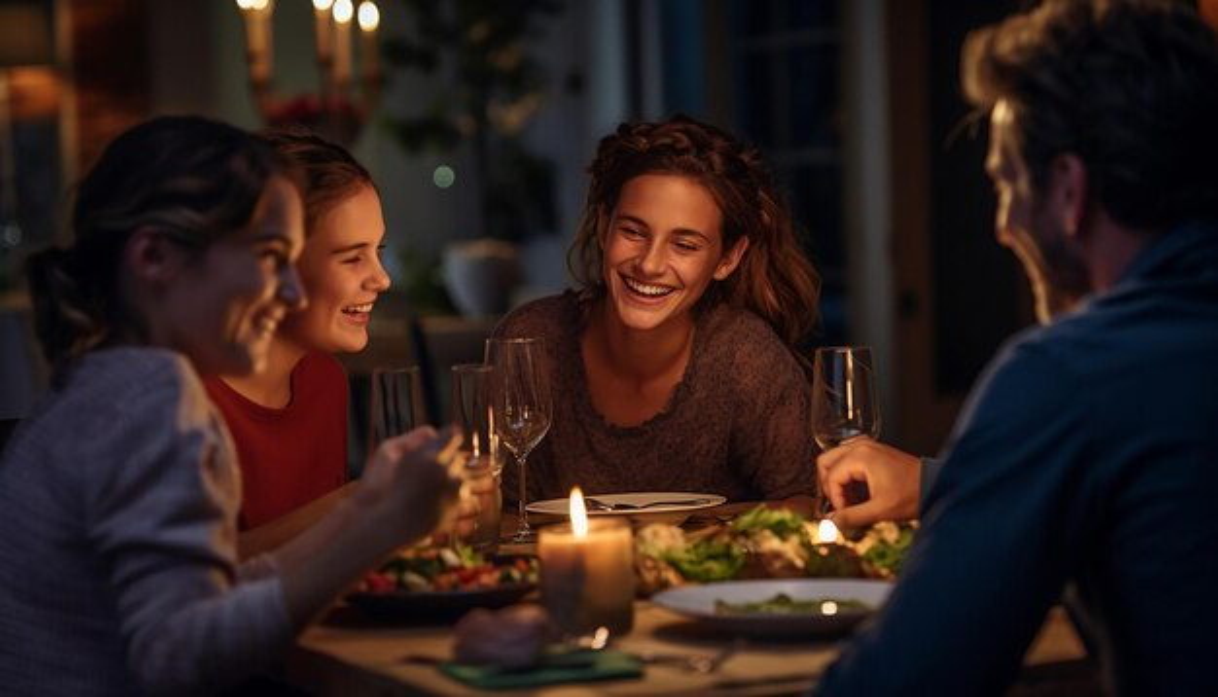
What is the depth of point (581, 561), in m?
1.682
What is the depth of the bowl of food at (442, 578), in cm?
182.6
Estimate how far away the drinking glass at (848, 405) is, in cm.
226.4
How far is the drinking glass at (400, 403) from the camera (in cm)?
193.8
